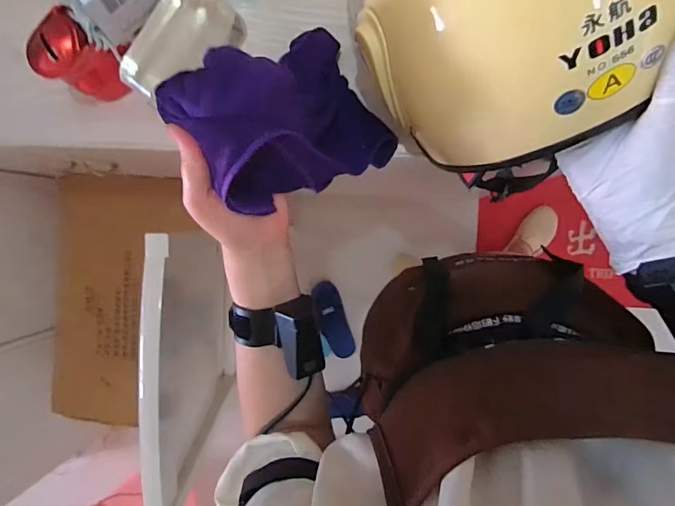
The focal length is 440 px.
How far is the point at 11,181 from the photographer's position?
1.043 meters

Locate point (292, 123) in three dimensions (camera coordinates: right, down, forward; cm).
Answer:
(-3.3, -9.6, 32.4)

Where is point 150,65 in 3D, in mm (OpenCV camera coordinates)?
(-188, -189, 441)

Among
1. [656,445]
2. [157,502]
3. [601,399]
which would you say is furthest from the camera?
[157,502]

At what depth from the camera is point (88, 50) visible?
0.414 meters

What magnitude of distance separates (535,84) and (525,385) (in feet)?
0.625

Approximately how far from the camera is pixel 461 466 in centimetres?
22.3

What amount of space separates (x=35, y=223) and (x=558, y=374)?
127.9 centimetres

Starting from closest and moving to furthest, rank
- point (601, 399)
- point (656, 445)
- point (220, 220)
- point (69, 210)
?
point (656, 445), point (601, 399), point (220, 220), point (69, 210)

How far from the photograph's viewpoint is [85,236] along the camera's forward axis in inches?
39.39

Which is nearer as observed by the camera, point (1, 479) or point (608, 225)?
point (608, 225)

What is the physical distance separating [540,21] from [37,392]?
1.368m

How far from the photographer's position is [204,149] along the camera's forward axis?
30.7 centimetres

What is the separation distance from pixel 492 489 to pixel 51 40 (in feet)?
1.668

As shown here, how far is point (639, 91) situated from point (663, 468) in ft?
0.738

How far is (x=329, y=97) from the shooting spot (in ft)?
1.406

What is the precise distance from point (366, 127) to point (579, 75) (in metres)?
0.224

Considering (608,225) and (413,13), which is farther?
(608,225)

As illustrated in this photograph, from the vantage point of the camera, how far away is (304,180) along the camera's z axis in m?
0.378

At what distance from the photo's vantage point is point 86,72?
431 mm

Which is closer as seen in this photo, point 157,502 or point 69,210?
point 157,502

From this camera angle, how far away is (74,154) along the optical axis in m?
0.679

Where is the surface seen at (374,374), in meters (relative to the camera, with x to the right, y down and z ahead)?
(0.042, 0.139, 0.501)
